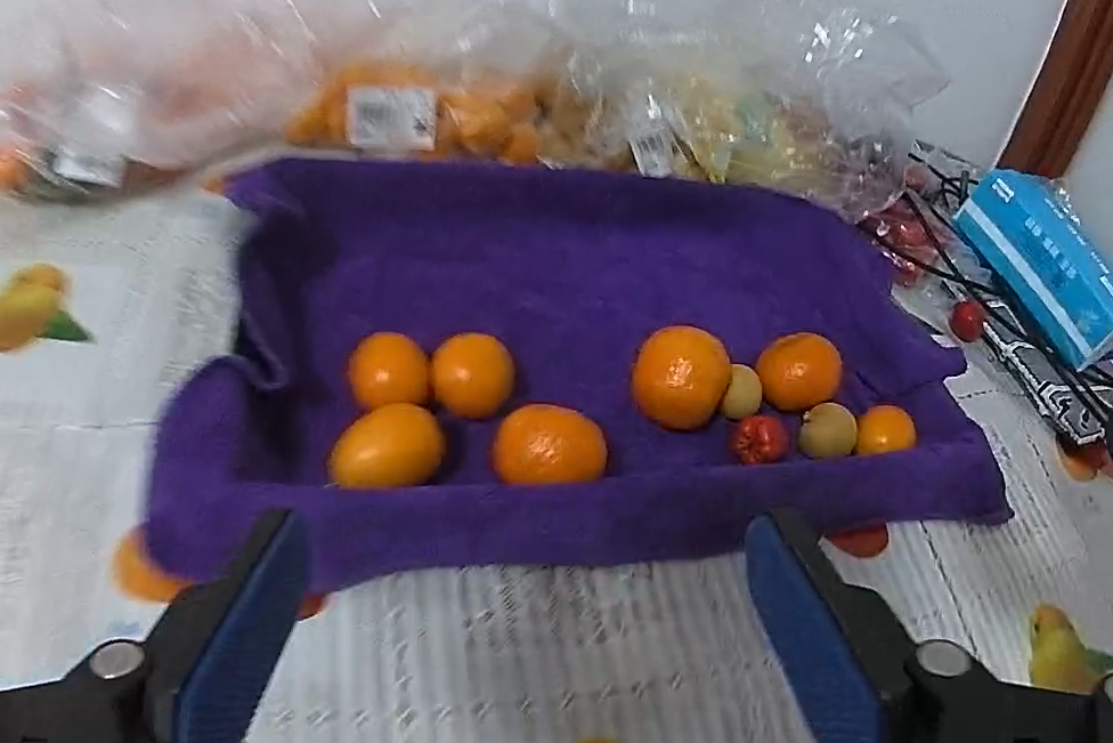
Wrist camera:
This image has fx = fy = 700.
Q: In this image, which is closer: the purple towel or the small red fruit at pixel (758, 439)?
A: The small red fruit, I think.
Q: Which is closer: the orange at pixel (676, 384), the blue box?
A: The closer one is the orange.
Q: Determine whether the orange at pixel (676, 384) is wider than 2 cm.
A: Yes.
